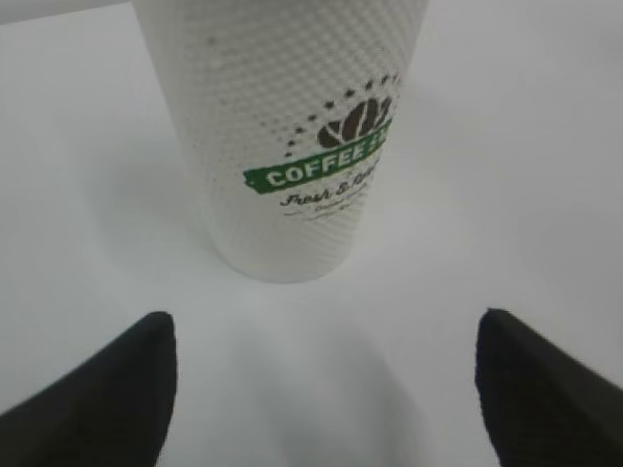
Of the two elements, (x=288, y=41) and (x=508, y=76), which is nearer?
(x=288, y=41)

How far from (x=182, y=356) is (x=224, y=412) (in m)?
0.024

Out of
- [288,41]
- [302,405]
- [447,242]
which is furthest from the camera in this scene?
[447,242]

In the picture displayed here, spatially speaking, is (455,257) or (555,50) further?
(555,50)

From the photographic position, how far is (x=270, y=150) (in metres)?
0.131

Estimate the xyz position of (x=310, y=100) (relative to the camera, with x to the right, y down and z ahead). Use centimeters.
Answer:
(0.0, -3.2, 12.0)

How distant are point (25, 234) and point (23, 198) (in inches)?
0.84

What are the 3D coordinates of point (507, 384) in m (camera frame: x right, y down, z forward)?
(0.037, 0.029, 0.098)

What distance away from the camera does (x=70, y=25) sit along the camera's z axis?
308 millimetres

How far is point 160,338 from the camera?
0.106m

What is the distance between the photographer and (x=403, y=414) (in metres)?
0.159

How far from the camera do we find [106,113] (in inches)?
9.94

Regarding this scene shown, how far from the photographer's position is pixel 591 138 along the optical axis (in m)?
0.259

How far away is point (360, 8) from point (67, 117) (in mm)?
193

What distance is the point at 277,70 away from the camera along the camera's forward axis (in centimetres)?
11.1

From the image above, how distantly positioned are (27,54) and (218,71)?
0.755 ft

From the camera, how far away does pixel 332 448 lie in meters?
0.151

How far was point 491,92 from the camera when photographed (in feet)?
0.933

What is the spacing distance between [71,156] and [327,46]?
6.47 inches

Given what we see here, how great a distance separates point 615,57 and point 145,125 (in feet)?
0.935

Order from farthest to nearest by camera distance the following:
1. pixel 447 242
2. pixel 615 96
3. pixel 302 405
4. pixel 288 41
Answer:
pixel 615 96
pixel 447 242
pixel 302 405
pixel 288 41

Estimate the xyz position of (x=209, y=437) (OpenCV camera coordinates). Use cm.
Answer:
(-2.9, 5.9, 15.2)
